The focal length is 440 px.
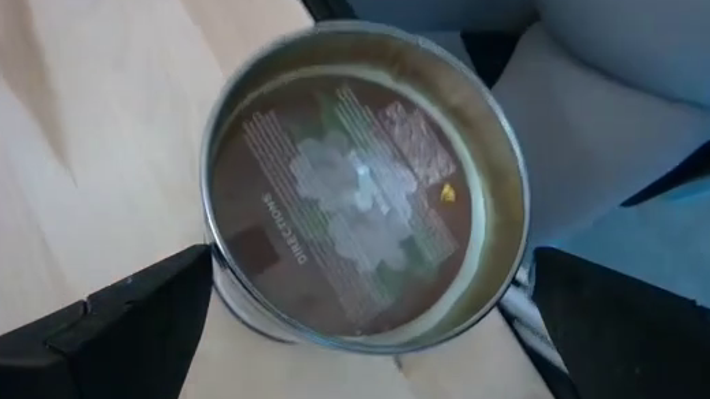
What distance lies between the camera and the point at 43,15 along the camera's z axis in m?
0.17

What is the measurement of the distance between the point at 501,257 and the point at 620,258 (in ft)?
4.52

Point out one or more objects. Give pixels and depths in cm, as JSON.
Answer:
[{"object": "metal tin", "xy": [366, 207], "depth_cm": 10.9}]

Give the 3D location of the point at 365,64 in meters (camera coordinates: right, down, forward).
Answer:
(0.003, -0.035, 0.116)

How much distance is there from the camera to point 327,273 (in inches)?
4.01

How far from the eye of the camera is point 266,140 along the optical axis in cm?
10.7

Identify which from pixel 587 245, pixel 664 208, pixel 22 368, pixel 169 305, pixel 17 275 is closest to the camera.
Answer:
pixel 22 368

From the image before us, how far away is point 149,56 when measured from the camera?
0.598 feet

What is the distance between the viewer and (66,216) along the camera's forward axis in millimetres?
157

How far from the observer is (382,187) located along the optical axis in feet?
0.36

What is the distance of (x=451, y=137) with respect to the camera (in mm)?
118

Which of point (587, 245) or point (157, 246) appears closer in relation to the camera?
point (157, 246)

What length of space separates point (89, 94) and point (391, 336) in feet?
0.50

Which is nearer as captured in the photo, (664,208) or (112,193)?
(112,193)

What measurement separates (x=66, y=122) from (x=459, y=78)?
0.15m

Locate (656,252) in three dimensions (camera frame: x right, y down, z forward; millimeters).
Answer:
(878, 154, 1329)

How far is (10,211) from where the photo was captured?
151mm

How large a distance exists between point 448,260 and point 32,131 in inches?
6.28
